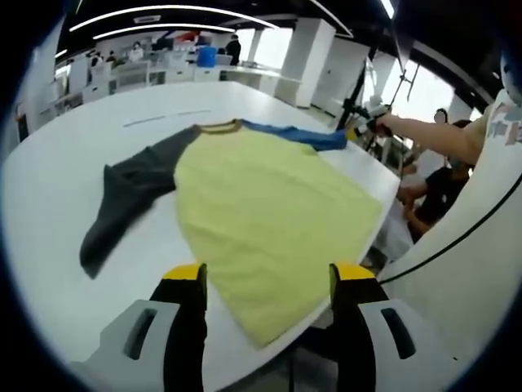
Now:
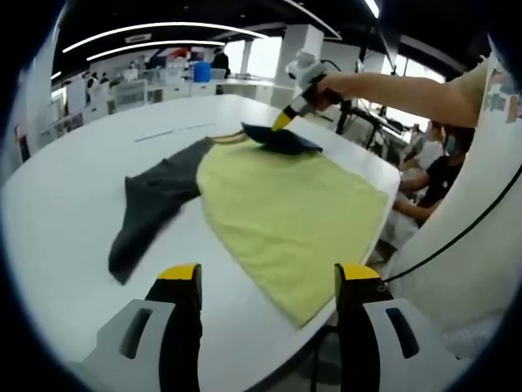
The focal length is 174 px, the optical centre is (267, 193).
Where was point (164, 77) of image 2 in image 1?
[168, 59]
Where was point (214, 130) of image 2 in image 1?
[207, 117]
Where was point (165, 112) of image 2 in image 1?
[161, 96]
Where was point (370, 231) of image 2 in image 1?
[359, 243]
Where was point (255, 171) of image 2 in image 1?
[239, 167]
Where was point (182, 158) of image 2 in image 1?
[165, 147]
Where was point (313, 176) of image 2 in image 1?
[303, 177]
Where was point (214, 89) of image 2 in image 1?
[217, 75]
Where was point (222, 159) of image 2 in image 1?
[205, 151]
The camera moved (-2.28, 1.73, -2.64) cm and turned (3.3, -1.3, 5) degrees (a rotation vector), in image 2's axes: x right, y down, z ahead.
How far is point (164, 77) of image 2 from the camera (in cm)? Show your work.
In image 1: (168, 59)
Lens distortion: too large to triangulate
Estimated depth ≈ 157.4 cm
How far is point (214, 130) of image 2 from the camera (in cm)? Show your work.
In image 1: (207, 117)
Lens distortion: too large to triangulate
Estimated depth ≈ 49.1 cm
